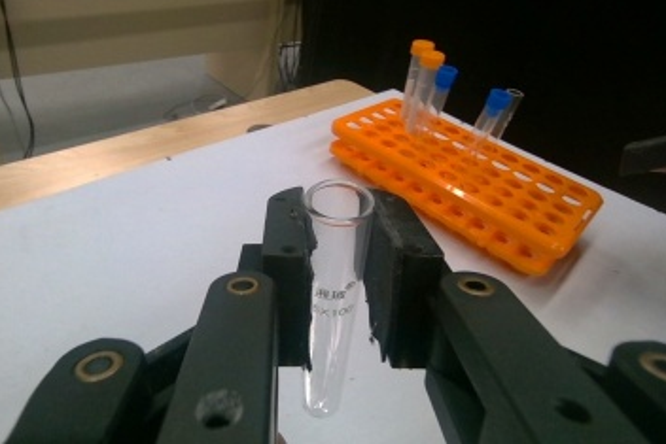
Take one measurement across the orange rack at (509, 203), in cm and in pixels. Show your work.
True size ≈ 23.7 cm
Edge pixels: (350, 116), (575, 240)
Size in pixels = √((575 − 350)² + (240 − 116)²) = 257 px
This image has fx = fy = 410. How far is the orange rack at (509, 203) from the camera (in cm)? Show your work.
Depth = focal length × true size ÷ size in pixels = 410 × 23.7 ÷ 257 = 37.8 cm
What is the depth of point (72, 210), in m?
0.348
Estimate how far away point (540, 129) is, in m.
1.006
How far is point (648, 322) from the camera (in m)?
0.324
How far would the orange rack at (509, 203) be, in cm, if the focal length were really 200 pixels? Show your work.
Depth = focal length × true size ÷ size in pixels = 200 × 23.7 ÷ 257 = 18.4 cm
